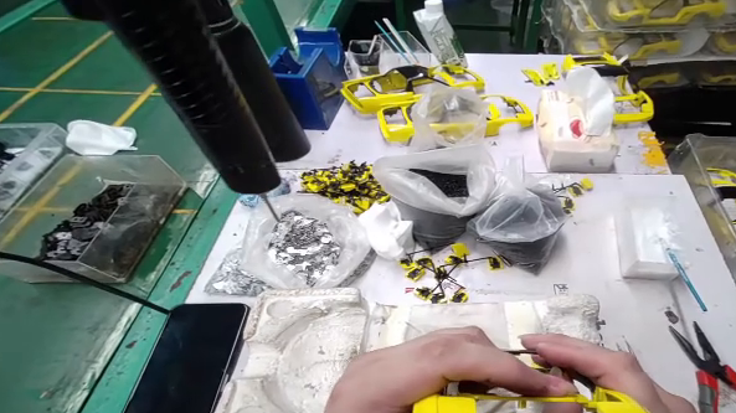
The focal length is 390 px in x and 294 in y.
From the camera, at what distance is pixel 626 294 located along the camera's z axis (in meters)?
0.36

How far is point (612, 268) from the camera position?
38.6cm

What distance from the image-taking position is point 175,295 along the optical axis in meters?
0.48

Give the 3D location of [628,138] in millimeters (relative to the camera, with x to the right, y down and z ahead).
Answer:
(408, -149, 574)

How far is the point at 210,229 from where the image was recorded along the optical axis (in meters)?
0.56

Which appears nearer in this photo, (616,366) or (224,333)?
(616,366)

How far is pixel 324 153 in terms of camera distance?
657 millimetres

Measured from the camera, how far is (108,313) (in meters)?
0.50

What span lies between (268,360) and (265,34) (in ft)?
2.21

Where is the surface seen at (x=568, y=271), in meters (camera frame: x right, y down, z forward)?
(0.224, 0.094, 0.397)

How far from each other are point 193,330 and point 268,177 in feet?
0.88

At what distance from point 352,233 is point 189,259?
20.6cm

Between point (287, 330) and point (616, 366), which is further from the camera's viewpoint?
point (287, 330)

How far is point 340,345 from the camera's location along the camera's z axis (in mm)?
350

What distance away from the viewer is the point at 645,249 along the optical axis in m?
0.37

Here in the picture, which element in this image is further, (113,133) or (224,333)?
(113,133)

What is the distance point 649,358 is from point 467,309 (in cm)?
19.2

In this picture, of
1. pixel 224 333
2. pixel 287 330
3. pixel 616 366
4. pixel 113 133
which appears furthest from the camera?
pixel 113 133

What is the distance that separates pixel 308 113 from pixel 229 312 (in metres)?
0.41

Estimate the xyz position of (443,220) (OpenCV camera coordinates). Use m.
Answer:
(0.084, 0.020, 0.434)

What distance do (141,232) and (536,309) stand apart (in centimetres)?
47.7

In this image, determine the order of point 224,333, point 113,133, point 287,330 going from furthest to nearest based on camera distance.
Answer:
point 113,133 → point 224,333 → point 287,330

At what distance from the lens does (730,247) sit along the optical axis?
0.44 meters
